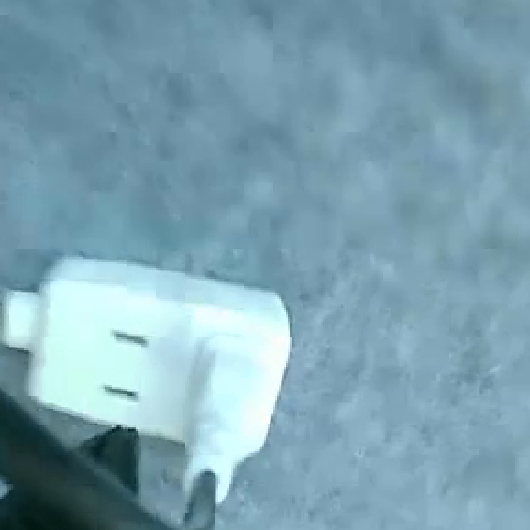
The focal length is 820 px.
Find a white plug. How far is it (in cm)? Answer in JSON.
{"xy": [167, 354], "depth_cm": 16.0}
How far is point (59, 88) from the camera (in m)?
0.156
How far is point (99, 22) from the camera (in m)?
0.151
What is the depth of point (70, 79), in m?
0.156
